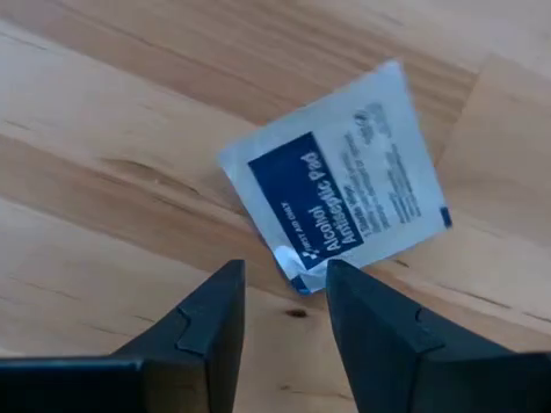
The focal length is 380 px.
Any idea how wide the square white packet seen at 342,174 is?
5.4 cm
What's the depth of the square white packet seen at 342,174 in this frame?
10.7 cm
